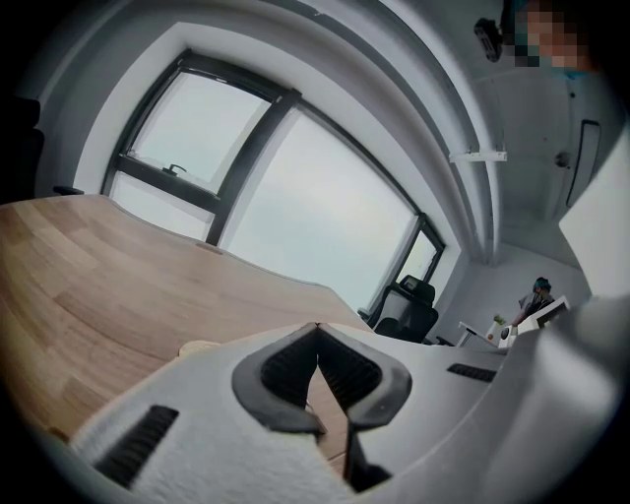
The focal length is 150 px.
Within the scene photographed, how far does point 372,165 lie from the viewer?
110.9 centimetres

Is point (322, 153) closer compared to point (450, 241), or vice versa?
point (322, 153)

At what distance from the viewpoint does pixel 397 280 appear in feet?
5.269

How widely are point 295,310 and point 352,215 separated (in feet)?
3.165

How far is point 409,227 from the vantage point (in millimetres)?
1509

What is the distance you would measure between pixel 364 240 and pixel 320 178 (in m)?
0.673

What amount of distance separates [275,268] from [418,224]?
61.69 inches

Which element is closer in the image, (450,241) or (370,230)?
(370,230)

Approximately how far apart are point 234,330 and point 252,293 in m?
0.169

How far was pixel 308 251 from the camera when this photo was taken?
1.142m

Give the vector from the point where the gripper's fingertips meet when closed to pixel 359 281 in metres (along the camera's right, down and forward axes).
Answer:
(0.441, 0.247, 1.333)

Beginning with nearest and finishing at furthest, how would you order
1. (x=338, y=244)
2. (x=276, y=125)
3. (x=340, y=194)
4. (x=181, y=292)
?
(x=181, y=292) < (x=276, y=125) < (x=340, y=194) < (x=338, y=244)

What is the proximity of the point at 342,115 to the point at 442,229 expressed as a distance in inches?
66.82

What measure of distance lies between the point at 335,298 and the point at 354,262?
671mm

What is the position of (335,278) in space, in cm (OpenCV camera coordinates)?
(18.0, 24.2, 131.4)

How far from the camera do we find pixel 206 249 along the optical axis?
52.8 centimetres

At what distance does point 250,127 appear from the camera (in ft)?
2.399

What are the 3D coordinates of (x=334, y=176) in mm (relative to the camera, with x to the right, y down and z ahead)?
(144, -564, 1045)

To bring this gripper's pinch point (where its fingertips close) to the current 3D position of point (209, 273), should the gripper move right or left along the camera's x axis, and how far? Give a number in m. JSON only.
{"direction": "left", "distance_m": 0.334}

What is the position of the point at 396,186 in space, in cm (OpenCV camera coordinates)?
(75.6, -60.6, 122.2)

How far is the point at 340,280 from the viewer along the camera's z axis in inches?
52.81

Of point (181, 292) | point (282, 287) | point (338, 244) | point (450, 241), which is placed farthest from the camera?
point (450, 241)

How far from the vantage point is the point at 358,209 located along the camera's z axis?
1.204 meters

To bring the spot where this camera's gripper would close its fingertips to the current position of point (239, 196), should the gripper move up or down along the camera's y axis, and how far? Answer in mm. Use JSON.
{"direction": "up", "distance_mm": 390}

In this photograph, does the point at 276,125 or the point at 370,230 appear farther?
the point at 370,230

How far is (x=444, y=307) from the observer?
1983mm

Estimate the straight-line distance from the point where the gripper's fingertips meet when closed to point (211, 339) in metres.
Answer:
0.243
